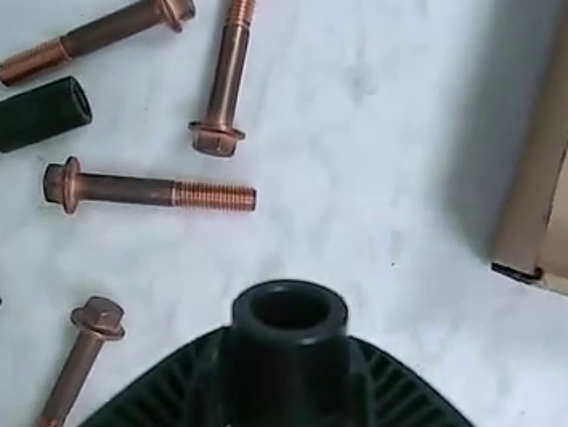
### Who is nearer to the camera, the spot at (x=215, y=244) or the black sleeve at (x=289, y=400)? Tell me briefly.
The black sleeve at (x=289, y=400) is closest.

### I'd like the distance from the camera to the spot at (x=504, y=126). Tell me briefly.
The depth is 25.3 cm.

### From the camera, how far is the spot at (x=300, y=180)? Tell me briefly.
The spot at (x=300, y=180) sits about 25.8 cm away.

### Let me know the depth of the spot at (x=255, y=48). Tell me briefly.
The spot at (x=255, y=48) sits about 25.7 cm away.

### How far away does the spot at (x=7, y=249) sit from the point where this was shot? Tell me briefly.
Around 26.6 cm.

